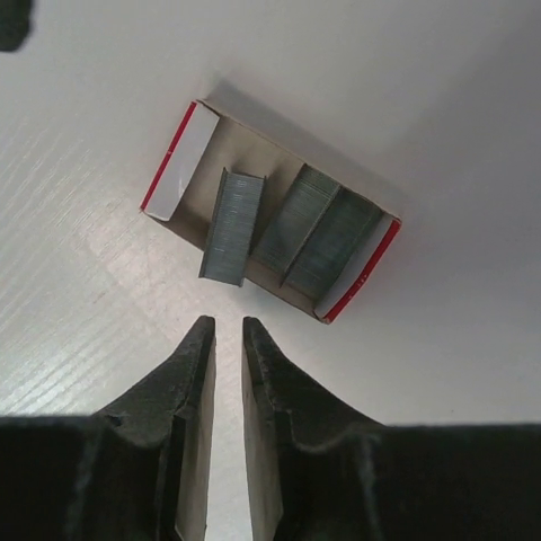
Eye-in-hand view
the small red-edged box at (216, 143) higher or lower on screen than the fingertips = higher
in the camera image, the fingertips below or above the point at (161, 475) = above
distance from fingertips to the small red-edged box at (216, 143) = 0.055 meters
